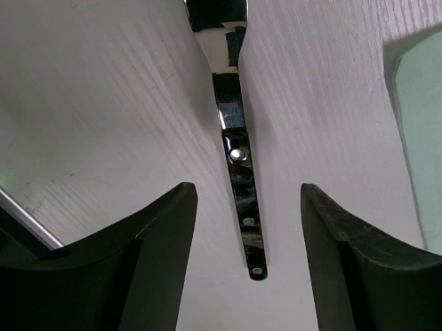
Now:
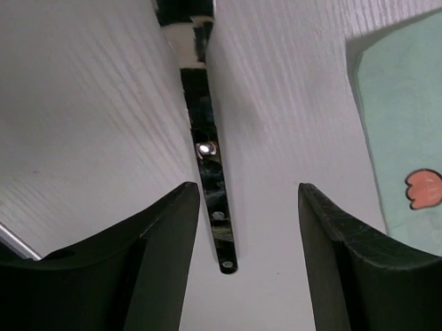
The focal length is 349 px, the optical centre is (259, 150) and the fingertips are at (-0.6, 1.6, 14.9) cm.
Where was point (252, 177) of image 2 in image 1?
[283, 184]
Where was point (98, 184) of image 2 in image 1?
[131, 187]
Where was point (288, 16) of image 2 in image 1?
[323, 19]
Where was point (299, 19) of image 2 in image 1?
[334, 22]
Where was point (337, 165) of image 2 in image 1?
[372, 173]
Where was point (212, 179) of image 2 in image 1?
[242, 185]
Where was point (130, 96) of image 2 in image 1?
[162, 101]
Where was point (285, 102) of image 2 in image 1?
[318, 107]
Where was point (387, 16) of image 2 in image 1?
[428, 17]
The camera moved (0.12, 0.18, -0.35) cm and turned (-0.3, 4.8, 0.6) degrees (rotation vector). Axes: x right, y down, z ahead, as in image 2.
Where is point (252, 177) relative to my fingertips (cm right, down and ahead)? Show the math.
Same point in image 1: (283, 184)
Lens distortion: small
With the camera's turn undone = (283, 184) rotated by (0.3, -4.8, -0.6) degrees = (254, 182)
Shift in y = 182 - 177 = 5 px, too small to triangulate
Estimated depth ~ 19.0 cm
Right of the camera = (x - centre x) * depth / focal length = (252 - 259) * 19.0 / 349 = -0.4 cm
Down from the camera = (y - centre y) * depth / focal length = (177 - 150) * 19.0 / 349 = 1.5 cm
Offset = (right, down, depth) - fingertips = (-0.4, 1.5, 19.0) - (-0.6, 1.6, 14.9) = (0.2, -0.1, 4.1) cm
Is that point where the fingertips would close? no
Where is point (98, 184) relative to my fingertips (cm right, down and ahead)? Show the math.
Same point in image 1: (131, 187)
Lens distortion: small
With the camera's turn undone = (131, 187) rotated by (0.3, -4.8, -0.6) degrees = (97, 188)
Shift in y = 188 - 184 = 4 px, too small to triangulate
Estimated depth ~ 18.3 cm
Right of the camera = (x - centre x) * depth / focal length = (98 - 259) * 18.3 / 349 = -8.4 cm
Down from the camera = (y - centre y) * depth / focal length = (184 - 150) * 18.3 / 349 = 1.8 cm
Offset = (right, down, depth) - fingertips = (-8.4, 1.8, 18.3) - (-0.6, 1.6, 14.9) = (-7.8, 0.2, 3.4) cm
Is that point where the fingertips would close? no
